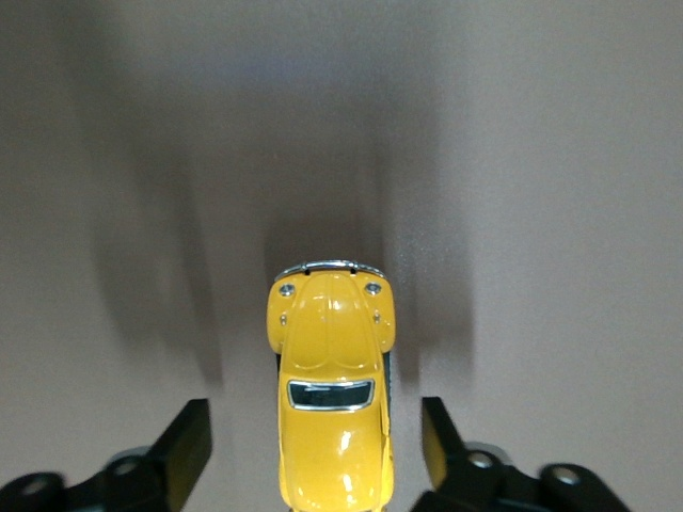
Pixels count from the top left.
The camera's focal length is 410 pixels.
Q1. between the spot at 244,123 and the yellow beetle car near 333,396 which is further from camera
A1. It would be the spot at 244,123.

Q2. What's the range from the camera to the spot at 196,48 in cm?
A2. The camera is 14.2 cm from the spot at 196,48.

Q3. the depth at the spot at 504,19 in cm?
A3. Somewhere near 13.9 cm.

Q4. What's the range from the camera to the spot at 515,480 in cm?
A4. The camera is 10.5 cm from the spot at 515,480.

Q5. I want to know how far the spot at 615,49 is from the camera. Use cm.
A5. Depth: 14.0 cm.

